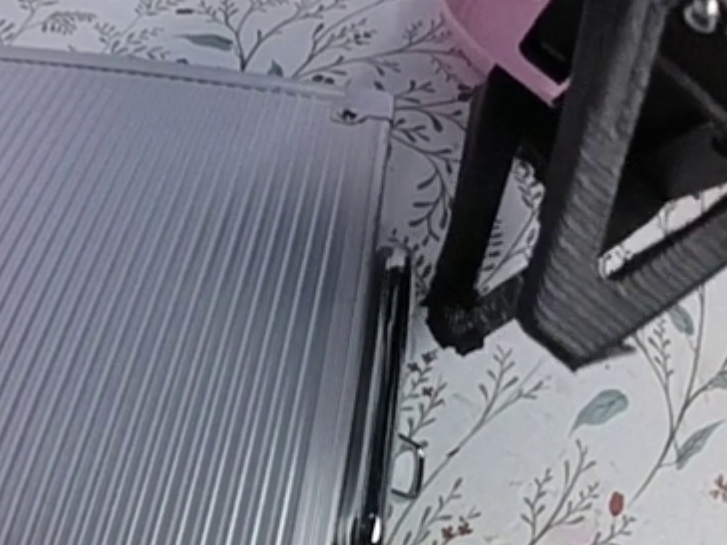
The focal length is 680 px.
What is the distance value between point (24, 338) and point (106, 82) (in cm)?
9.7

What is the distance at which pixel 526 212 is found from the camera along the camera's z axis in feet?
0.92

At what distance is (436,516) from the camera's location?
0.648 ft

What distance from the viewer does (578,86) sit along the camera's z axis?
0.367 feet

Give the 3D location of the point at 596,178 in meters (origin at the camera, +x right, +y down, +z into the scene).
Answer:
(0.039, -0.015, 0.108)

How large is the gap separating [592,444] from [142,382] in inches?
5.90

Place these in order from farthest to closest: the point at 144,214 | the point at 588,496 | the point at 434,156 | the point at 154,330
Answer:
1. the point at 434,156
2. the point at 588,496
3. the point at 144,214
4. the point at 154,330

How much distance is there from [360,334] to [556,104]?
9.4cm

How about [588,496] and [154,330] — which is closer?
[154,330]

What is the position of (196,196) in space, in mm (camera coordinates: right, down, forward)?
(-46, -21, 182)

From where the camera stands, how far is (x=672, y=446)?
22.1 centimetres

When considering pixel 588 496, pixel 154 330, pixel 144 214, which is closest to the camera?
pixel 154 330

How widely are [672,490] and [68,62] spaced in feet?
0.83

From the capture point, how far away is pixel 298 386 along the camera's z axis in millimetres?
152

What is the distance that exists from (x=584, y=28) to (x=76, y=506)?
0.14 m

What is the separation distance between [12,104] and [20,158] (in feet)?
0.09

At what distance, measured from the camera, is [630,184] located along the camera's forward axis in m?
0.18

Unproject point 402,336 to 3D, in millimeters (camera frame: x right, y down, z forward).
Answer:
(11, 17, 185)

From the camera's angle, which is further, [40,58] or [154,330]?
[40,58]

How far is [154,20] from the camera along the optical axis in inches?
13.16

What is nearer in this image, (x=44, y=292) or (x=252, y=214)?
(x=44, y=292)

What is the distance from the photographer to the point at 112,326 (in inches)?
6.05

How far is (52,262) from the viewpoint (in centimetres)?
16.2
